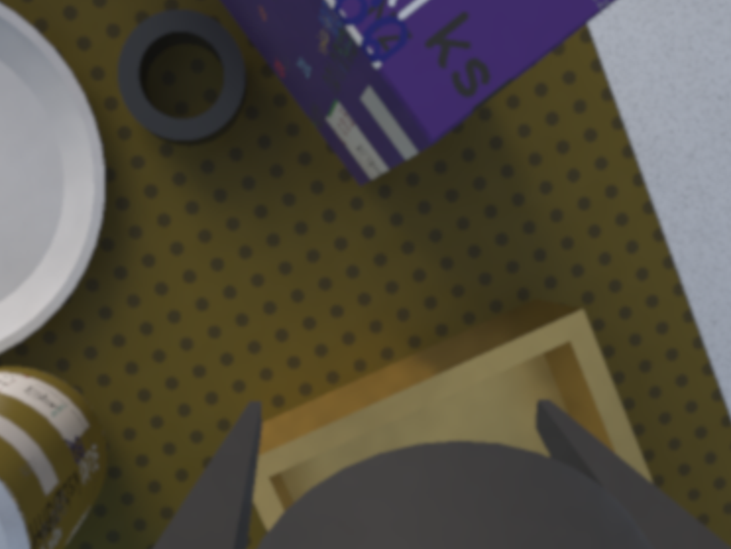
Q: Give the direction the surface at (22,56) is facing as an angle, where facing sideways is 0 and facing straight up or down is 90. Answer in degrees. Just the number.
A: 58
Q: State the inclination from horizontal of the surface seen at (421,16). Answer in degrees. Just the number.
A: 0
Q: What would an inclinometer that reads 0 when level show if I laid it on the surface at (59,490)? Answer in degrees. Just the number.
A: 90
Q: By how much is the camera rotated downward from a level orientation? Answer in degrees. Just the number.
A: 82
